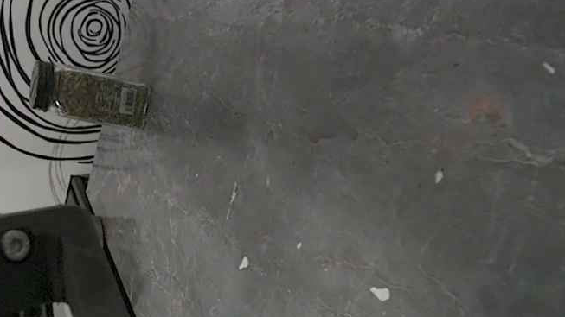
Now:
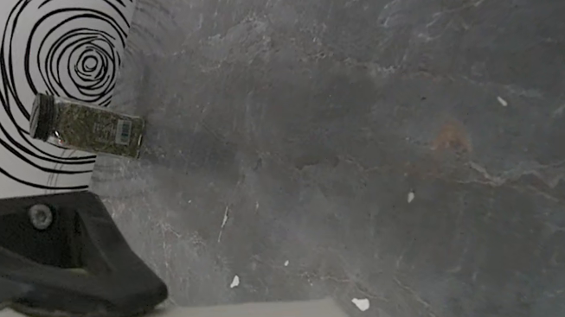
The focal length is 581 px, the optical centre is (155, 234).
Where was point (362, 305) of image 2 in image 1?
[381, 295]
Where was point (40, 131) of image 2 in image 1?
[40, 101]
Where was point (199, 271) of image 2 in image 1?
[206, 250]
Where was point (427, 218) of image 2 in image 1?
[458, 201]
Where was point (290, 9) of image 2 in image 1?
out of view
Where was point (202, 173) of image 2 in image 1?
[210, 145]
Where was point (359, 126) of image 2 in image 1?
[381, 96]
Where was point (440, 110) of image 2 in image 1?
[475, 79]
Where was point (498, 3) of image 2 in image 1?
out of view
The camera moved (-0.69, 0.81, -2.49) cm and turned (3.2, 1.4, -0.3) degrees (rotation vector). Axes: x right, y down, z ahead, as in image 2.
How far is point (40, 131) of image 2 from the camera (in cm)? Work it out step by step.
Match in image 1: (40, 101)
Lens distortion: small, but non-square pixels can throw off triangulation
Estimated depth: about 54.8 cm
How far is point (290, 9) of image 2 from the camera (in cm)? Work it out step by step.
Match in image 1: out of view, so can't triangulate
Estimated depth: about 37.4 cm
